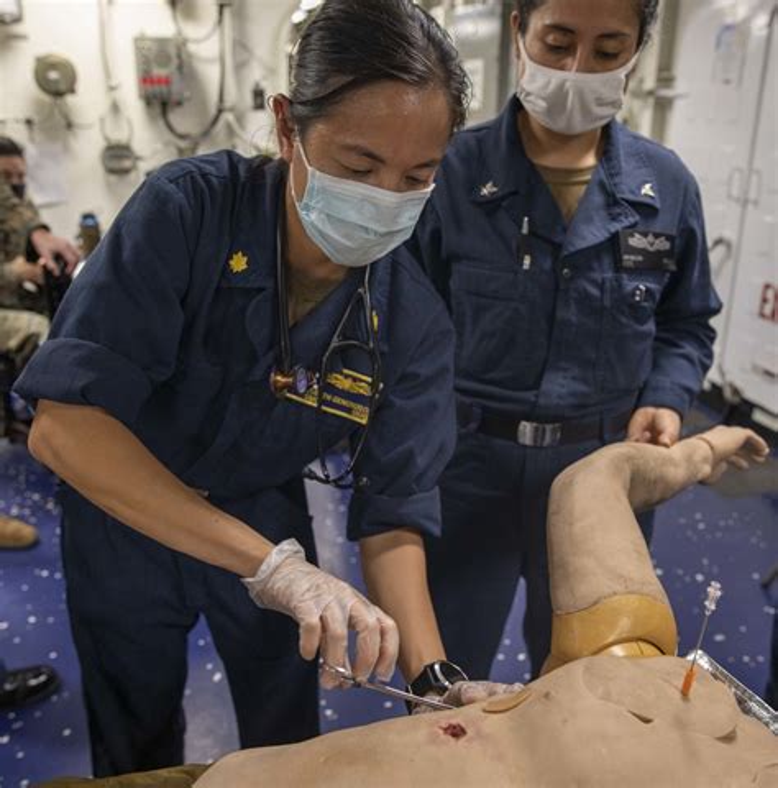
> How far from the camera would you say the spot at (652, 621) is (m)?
1.5 m.
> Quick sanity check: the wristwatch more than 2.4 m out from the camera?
No.
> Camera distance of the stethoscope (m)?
1.6 m.
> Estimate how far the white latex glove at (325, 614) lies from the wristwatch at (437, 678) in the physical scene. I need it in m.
0.2 m.
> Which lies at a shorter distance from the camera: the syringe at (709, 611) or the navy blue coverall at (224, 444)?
The syringe.
